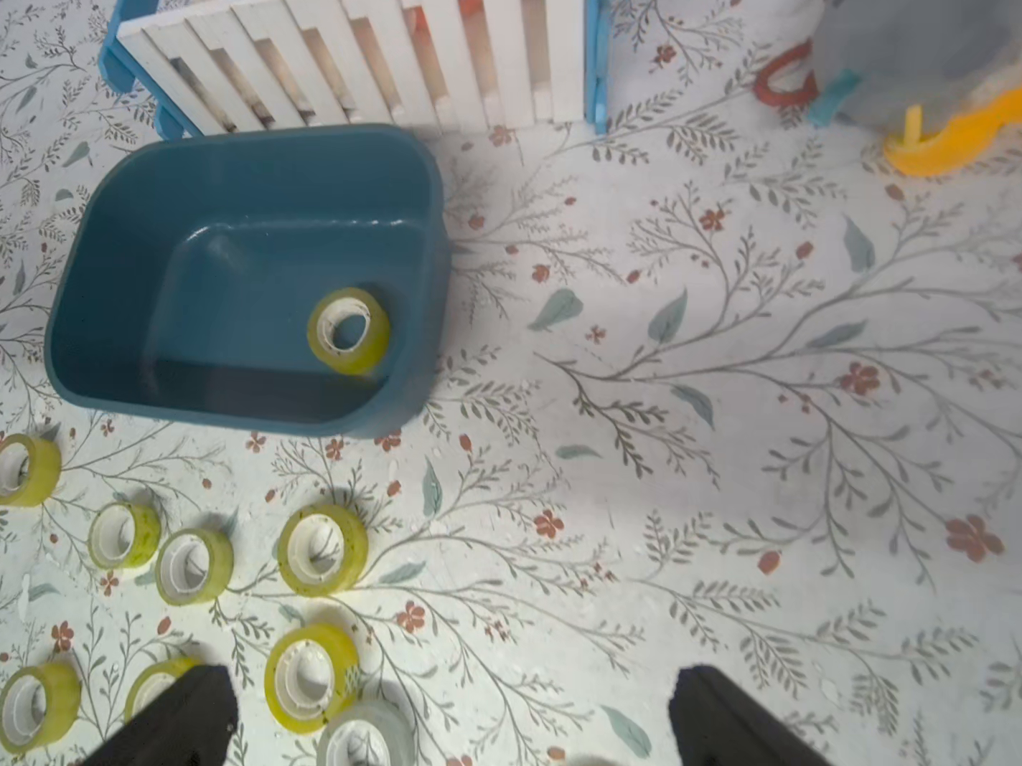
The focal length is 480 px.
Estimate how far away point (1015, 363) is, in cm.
21.9
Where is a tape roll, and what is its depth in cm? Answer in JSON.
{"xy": [39, 701], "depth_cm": 31.4}
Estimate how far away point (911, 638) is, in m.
0.206
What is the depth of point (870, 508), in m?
0.221
